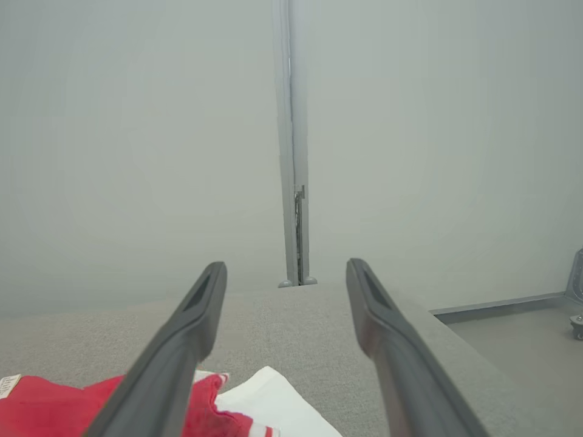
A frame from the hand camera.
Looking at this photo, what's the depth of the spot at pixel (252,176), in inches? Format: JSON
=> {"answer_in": 30.2}
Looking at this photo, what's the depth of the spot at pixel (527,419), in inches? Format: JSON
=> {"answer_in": 10.4}
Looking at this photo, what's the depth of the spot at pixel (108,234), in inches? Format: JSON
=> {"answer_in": 28.9}
